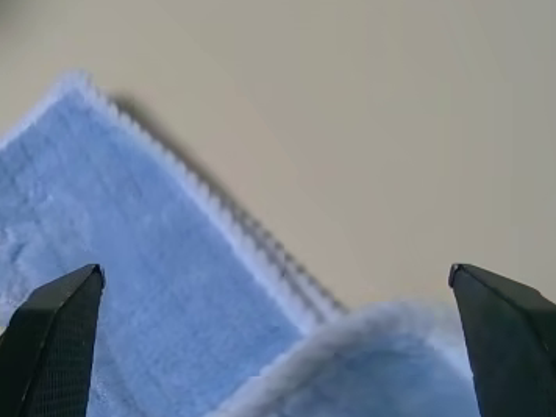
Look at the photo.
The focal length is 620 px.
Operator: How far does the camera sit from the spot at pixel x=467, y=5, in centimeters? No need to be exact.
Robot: 24 centimeters
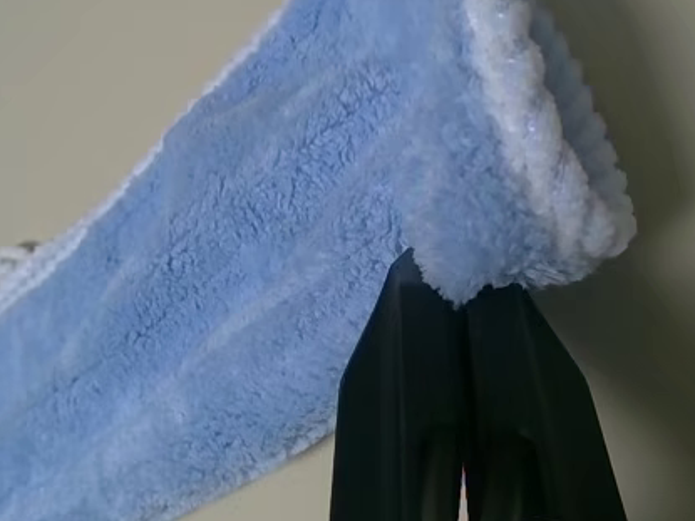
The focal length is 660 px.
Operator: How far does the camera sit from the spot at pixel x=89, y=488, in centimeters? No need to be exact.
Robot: 19 centimeters
